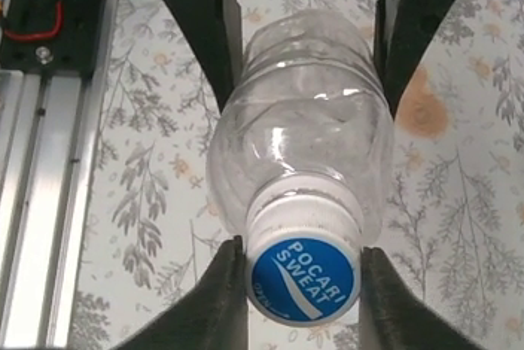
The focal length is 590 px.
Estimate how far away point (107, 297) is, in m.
0.392
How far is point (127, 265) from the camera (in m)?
0.402
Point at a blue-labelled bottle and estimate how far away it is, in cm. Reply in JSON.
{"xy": [302, 142], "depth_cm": 17.3}
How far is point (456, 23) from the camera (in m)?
0.534
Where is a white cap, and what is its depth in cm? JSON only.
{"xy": [302, 242], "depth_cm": 13.5}
